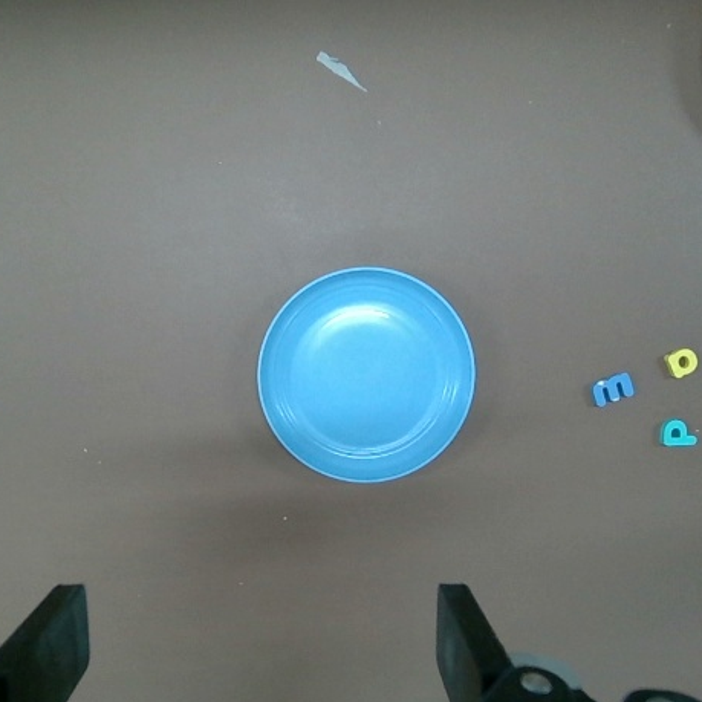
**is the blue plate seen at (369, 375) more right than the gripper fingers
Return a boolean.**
true

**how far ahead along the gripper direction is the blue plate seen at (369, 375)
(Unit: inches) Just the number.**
15.6

